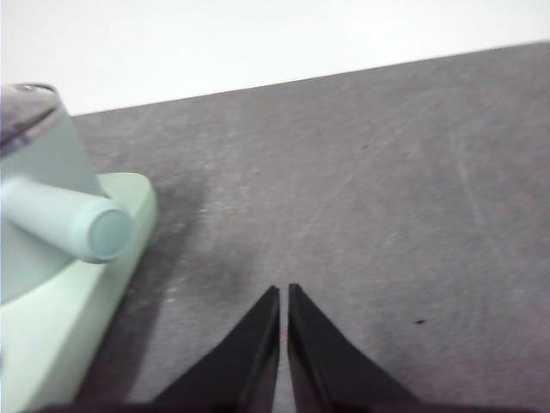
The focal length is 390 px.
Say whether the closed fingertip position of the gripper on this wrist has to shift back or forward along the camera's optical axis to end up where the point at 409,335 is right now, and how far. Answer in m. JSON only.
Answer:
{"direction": "forward", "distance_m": 0.109}

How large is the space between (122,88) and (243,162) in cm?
37.2

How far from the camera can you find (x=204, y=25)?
0.632 metres

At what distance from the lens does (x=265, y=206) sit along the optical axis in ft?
1.213

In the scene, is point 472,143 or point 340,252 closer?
point 340,252

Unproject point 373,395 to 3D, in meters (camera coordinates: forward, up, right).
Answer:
(0.068, -0.033, 0.016)

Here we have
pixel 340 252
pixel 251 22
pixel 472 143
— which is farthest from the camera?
pixel 251 22

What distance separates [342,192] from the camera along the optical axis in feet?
1.209

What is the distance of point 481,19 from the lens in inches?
24.19

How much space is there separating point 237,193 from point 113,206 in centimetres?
22.1

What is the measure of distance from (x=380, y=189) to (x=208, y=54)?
43.9 centimetres

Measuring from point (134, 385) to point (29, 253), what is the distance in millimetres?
101

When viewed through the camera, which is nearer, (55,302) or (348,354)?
(348,354)

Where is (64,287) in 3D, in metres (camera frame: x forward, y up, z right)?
(0.238, -0.050, -0.132)

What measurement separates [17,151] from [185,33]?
0.492m

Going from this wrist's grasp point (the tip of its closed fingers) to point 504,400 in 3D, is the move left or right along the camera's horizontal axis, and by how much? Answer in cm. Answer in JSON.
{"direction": "right", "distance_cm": 11.0}

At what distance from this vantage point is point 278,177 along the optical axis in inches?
16.18

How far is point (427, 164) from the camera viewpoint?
38.2 cm

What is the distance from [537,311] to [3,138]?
32.0cm

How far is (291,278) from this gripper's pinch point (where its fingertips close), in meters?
0.166

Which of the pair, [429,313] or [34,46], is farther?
[34,46]

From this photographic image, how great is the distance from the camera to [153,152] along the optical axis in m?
0.521

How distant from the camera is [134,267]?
29.6cm

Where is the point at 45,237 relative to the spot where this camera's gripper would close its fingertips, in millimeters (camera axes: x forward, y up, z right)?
(67, 14, -116)

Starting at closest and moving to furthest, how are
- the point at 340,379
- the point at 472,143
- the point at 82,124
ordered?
the point at 340,379
the point at 472,143
the point at 82,124

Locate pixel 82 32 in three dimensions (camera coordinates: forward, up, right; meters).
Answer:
(0.644, 0.286, -0.329)

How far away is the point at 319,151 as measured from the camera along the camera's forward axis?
44.6cm
